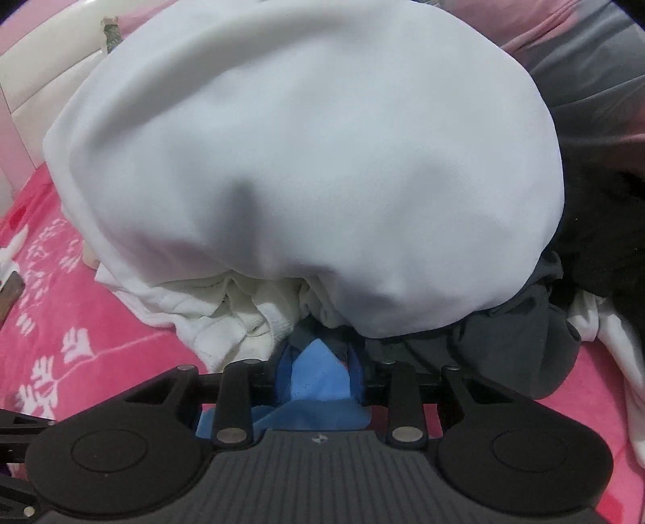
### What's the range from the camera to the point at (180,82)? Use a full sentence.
Along the camera's viewing axis, the point at (180,82) is 8.1 cm out.

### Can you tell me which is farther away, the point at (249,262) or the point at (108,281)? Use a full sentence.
Between the point at (249,262) and the point at (108,281), the one lying at greater depth is the point at (108,281).

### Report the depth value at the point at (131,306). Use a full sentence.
From the lens, the point at (131,306) is about 18.6 cm away.

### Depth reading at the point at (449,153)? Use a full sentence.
The estimated depth of the point at (449,153) from the camera is 8.4 cm.

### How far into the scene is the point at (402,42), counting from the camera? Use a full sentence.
The z-distance from the camera to the point at (402,42) is 7.3 cm.

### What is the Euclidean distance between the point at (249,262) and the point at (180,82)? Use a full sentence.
Measured point to point, the point at (249,262) and the point at (180,82) are 7.3 cm apart.

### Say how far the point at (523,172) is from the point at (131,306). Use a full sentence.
Taking depth into account, the point at (523,172) and the point at (131,306) are 24.0 cm apart.

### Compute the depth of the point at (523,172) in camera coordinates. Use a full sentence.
The camera's distance to the point at (523,172) comes out to 8.7 cm.

